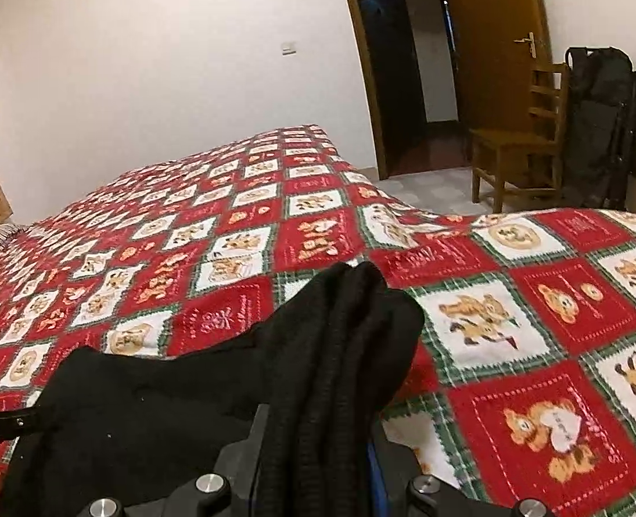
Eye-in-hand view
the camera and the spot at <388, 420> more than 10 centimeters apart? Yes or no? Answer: Yes.
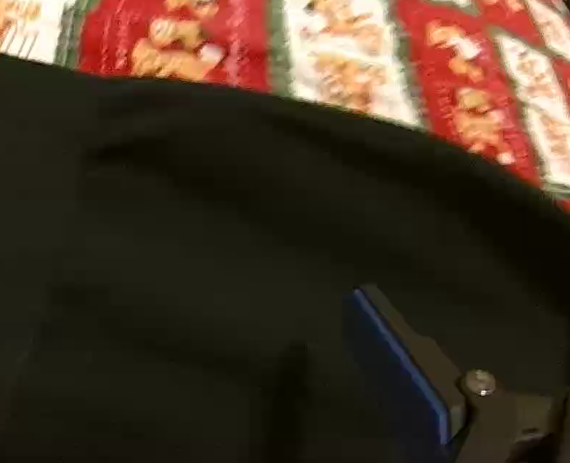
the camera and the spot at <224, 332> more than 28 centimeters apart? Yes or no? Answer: No.
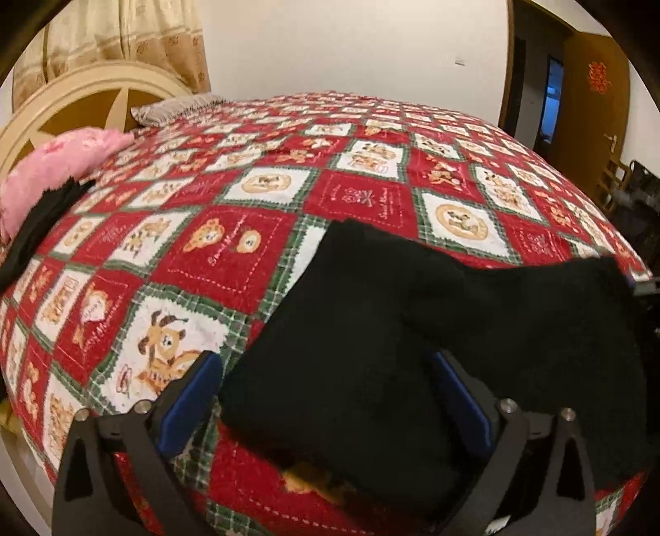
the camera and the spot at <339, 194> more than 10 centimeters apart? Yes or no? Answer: Yes.
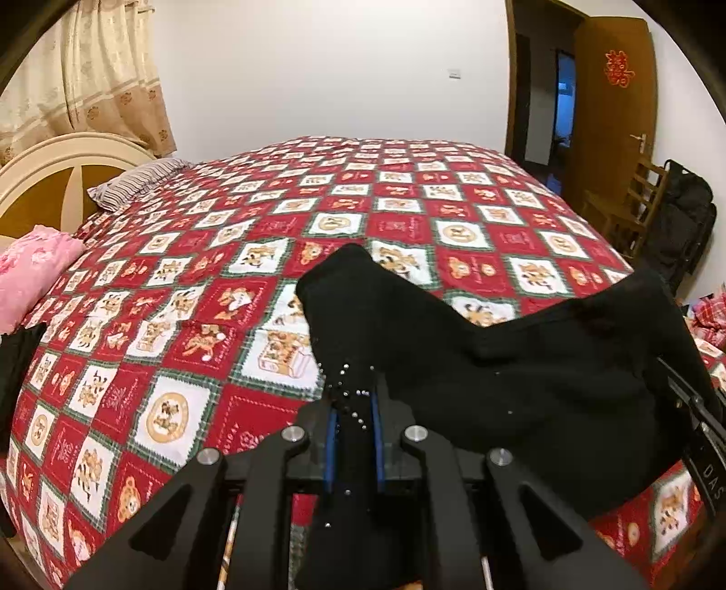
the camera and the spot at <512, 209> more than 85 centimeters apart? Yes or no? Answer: No.
